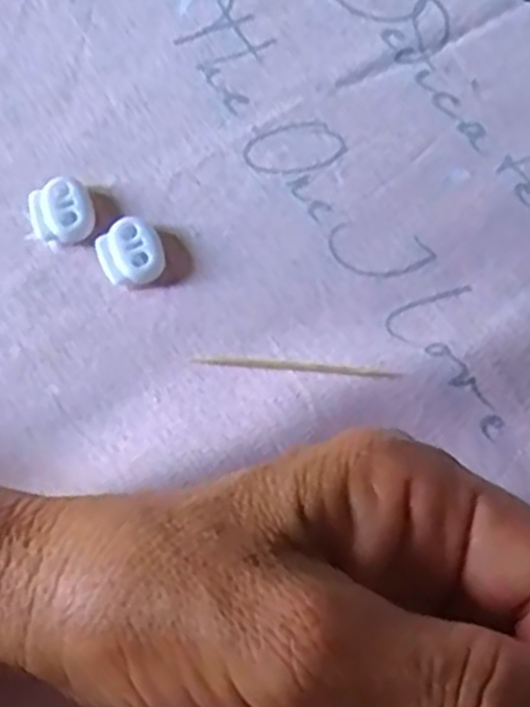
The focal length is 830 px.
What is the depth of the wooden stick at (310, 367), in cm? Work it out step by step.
Edge pixels: (196, 358), (401, 374)
Actual size ≈ 6.1 cm
Size in pixels = √((401 - 196)² + (374 - 358)²) = 206 px
Depth = focal length × actual size / size in pixels = 830 × 6.1 / 206 = 24.6 cm
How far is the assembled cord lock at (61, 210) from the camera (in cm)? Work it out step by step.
Edge pixels: (61, 176), (61, 245)
Actual size ≈ 2.2 cm
Size in pixels = 245 - 176 = 69 px
Depth = focal length × actual size / size in pixels = 830 × 2.2 / 69 = 26.5 cm
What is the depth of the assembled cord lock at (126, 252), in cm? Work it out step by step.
Edge pixels: (95, 251), (164, 251)
Actual size ≈ 2.1 cm
Size in pixels = 164 - 95 = 69 px
Depth = focal length × actual size / size in pixels = 830 × 2.1 / 69 = 25.3 cm
